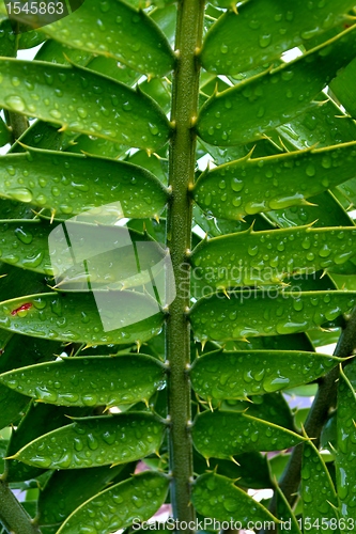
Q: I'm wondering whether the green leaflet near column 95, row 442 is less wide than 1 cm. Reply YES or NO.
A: NO
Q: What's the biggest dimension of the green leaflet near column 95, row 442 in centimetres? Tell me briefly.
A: 9.2 cm end to end.
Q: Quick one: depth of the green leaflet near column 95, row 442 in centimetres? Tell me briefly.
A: About 53.3 cm from the camera.
